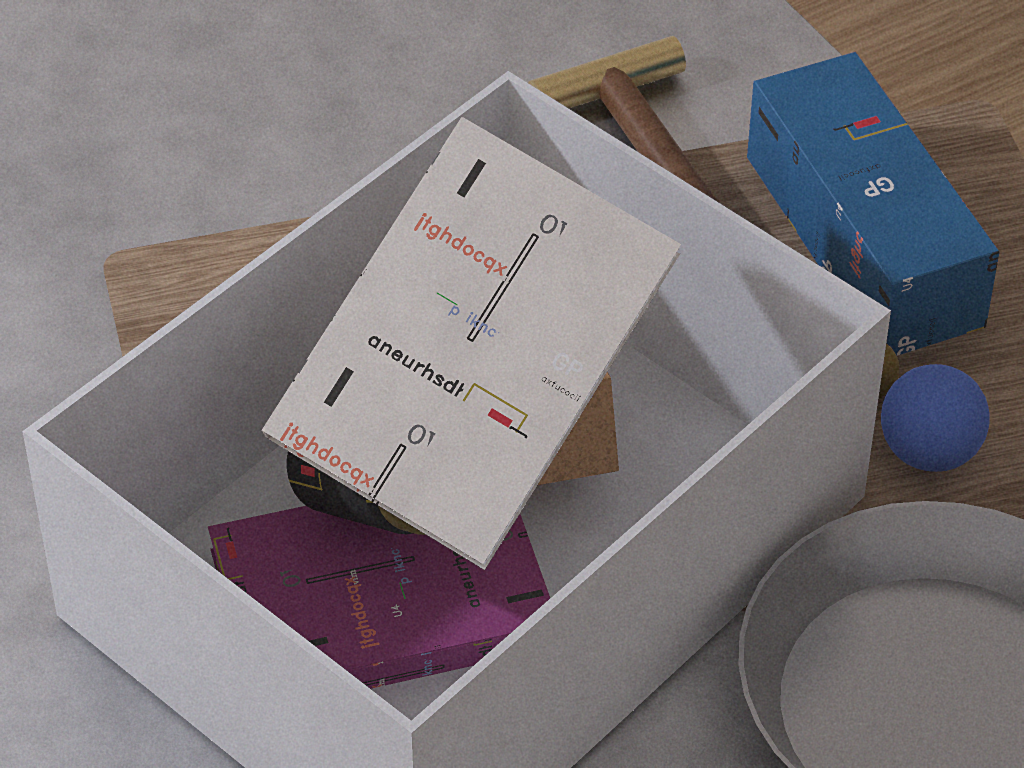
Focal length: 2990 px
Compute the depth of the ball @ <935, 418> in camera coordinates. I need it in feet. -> 6.0 feet.
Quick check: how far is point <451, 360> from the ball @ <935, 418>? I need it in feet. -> 1.0 feet.
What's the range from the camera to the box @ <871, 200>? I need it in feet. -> 6.3 feet.
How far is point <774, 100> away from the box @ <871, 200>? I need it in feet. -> 0.4 feet.
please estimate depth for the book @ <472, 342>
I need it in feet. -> 5.6 feet.
